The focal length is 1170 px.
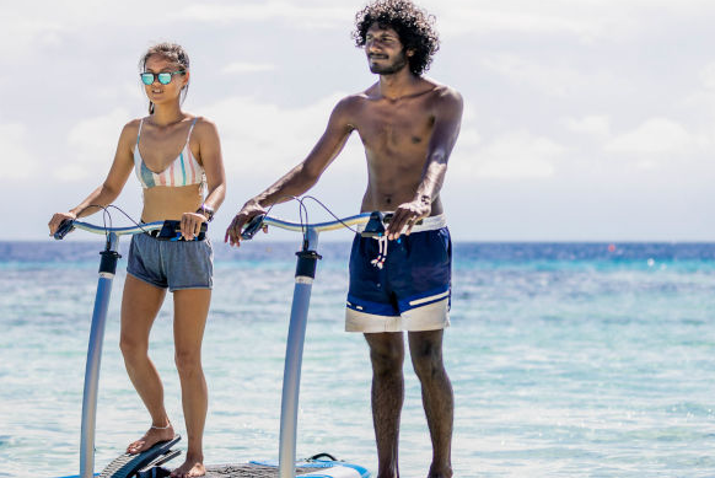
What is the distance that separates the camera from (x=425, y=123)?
16.5 ft

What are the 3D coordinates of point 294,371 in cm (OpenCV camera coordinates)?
(-24, 49, 437)

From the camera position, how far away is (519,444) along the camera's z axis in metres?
8.20

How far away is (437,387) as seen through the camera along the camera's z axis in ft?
16.8

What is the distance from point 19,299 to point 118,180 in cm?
2253

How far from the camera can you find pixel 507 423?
9.10 m

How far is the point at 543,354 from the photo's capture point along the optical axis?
14820mm

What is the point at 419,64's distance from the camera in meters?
5.18

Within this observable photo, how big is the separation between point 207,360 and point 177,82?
27.2 ft

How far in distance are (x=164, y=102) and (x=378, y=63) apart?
61.3 inches

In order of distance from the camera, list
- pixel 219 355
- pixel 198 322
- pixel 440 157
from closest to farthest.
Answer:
pixel 440 157
pixel 198 322
pixel 219 355

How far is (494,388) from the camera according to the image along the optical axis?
37.0 feet

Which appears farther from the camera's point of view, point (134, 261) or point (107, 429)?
point (107, 429)

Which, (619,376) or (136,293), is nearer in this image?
(136,293)

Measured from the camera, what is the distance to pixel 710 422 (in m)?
9.14

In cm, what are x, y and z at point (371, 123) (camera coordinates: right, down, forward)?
(6, -51, 514)

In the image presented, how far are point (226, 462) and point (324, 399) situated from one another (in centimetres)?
346

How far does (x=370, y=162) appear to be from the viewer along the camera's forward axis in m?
5.16

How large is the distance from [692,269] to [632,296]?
2719 centimetres

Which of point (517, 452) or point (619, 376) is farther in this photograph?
point (619, 376)

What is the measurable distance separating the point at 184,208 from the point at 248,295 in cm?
2308

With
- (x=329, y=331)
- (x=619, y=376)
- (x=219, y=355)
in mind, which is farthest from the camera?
(x=329, y=331)

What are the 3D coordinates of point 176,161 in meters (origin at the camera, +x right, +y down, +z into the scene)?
(-0.94, -0.40, 6.03)
